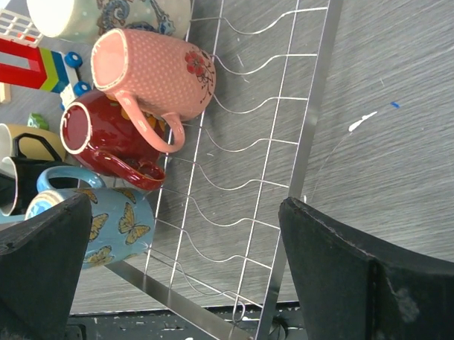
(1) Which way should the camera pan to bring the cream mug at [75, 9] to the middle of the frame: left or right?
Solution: left
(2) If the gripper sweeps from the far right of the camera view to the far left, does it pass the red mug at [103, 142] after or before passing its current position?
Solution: after
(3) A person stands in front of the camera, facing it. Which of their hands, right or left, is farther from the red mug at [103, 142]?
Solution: left
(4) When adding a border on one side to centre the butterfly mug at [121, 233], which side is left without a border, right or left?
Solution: right
